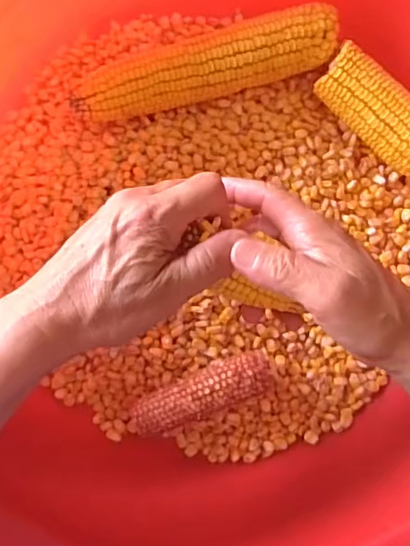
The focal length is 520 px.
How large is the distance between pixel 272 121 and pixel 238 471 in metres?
0.300

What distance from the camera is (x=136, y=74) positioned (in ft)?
1.356

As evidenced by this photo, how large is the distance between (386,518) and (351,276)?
0.571 ft

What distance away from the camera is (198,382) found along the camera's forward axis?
413 mm

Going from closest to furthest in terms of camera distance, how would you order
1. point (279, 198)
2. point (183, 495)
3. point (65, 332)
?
1. point (65, 332)
2. point (279, 198)
3. point (183, 495)

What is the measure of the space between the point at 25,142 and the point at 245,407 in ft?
0.971

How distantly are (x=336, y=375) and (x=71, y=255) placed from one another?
0.879ft

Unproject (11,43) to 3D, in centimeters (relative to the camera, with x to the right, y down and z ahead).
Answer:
(-15.5, -18.5, 42.2)

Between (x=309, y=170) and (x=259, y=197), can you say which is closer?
(x=259, y=197)

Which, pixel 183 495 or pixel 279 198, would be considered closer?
pixel 279 198

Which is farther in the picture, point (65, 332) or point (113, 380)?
point (113, 380)

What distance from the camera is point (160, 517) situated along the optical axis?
36.8 cm

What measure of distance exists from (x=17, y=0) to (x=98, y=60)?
79mm

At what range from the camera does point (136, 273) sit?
0.920ft

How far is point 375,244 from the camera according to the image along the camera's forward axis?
0.462 m

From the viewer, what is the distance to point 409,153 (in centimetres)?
42.8

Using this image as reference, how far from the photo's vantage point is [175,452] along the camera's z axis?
439mm

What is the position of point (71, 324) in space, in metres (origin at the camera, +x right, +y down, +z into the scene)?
(-0.070, 0.027, 0.279)

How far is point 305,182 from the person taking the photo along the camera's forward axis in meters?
0.460

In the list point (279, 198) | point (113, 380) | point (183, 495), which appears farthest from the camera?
point (113, 380)

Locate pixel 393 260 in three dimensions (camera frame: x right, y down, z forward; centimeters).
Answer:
(16.9, -1.1, 46.5)

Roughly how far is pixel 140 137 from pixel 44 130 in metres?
0.083

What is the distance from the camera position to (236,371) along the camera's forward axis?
0.409m
